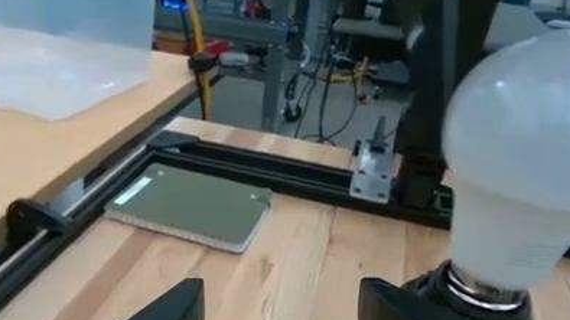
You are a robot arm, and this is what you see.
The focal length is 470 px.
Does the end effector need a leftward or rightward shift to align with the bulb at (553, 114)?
Right, as far as I can tell.
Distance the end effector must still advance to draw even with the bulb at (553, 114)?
Around 0.021 m forward.
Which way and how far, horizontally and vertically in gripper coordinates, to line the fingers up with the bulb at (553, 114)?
Go 0.067 m right and 0.041 m up.
